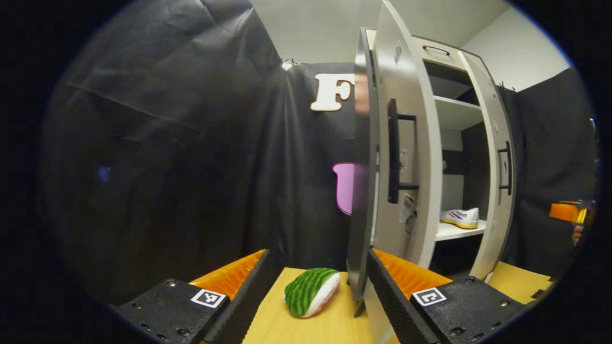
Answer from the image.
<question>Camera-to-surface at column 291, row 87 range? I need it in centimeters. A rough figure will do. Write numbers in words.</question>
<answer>One hundred three centimetres</answer>
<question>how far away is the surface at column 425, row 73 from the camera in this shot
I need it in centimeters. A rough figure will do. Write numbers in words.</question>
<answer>Seventeen centimetres</answer>
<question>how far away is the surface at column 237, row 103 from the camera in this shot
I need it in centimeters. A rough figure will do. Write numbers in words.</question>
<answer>Fifty-six centimetres</answer>
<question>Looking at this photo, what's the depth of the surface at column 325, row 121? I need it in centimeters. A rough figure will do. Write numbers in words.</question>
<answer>Ninety-eight centimetres</answer>
